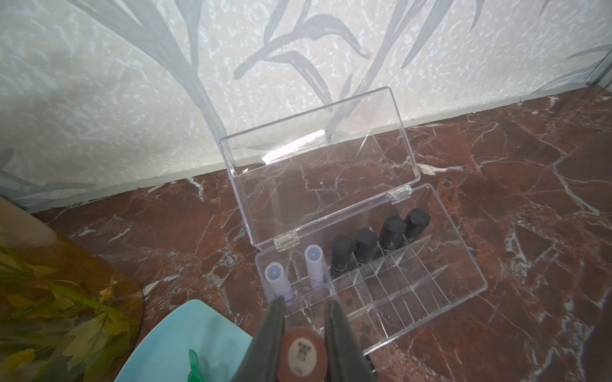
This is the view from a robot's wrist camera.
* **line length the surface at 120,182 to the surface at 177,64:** 10 inches.
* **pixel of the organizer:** 440,307
